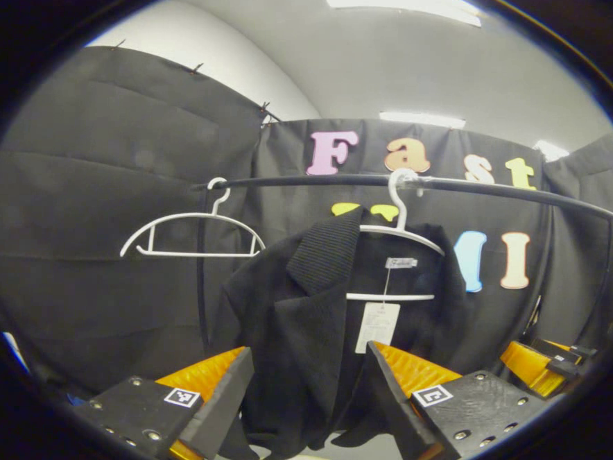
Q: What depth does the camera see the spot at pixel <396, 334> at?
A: Approximately 29 cm
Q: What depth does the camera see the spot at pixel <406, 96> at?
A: Approximately 211 cm
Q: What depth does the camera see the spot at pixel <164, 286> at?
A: Approximately 83 cm
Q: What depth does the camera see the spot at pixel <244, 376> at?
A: Approximately 11 cm
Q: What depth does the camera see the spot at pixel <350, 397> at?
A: Approximately 27 cm
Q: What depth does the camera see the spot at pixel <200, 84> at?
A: Approximately 87 cm
